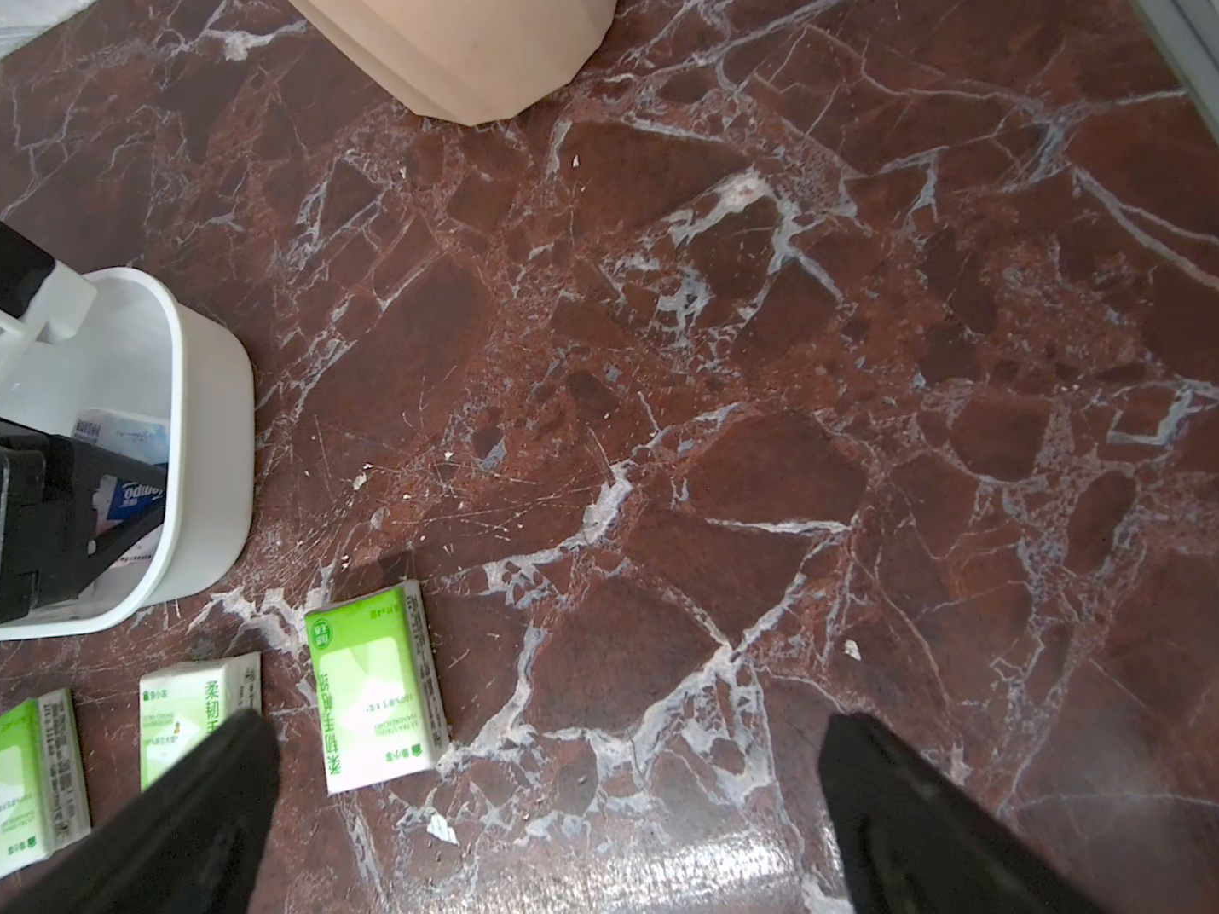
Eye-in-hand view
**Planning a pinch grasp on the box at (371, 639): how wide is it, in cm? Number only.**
5.3

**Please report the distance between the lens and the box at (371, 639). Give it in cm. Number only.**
26.1

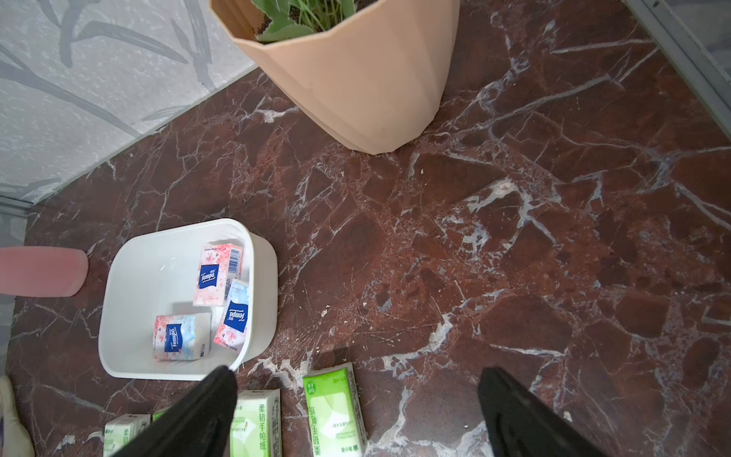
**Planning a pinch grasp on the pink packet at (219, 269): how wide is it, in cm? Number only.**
5.3

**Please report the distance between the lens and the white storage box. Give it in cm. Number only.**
39.6

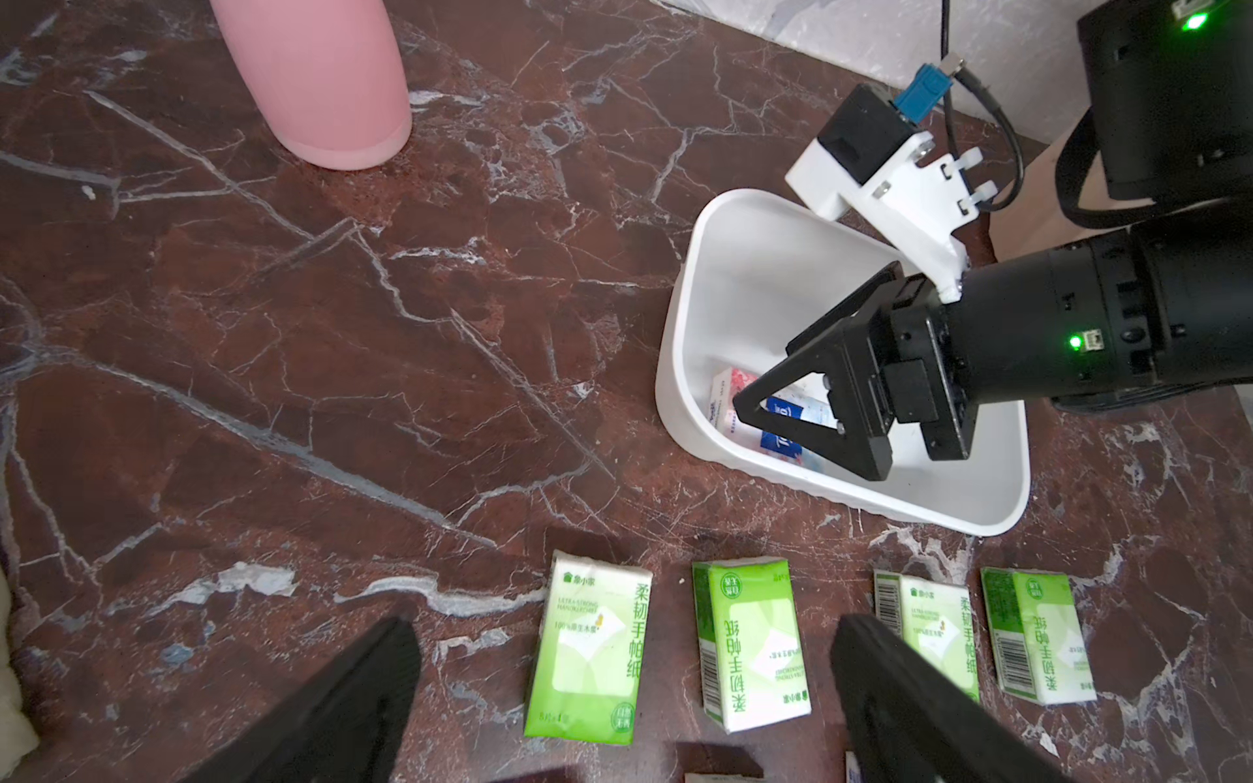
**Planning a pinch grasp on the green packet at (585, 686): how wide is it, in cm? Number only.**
5.0

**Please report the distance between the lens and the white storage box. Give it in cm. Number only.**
30.7

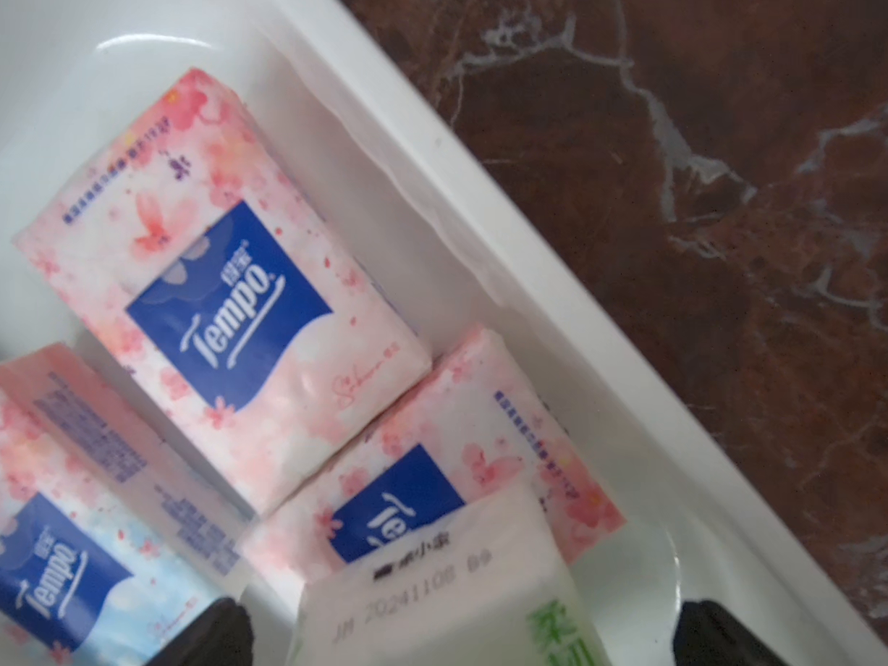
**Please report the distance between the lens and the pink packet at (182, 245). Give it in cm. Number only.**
9.7

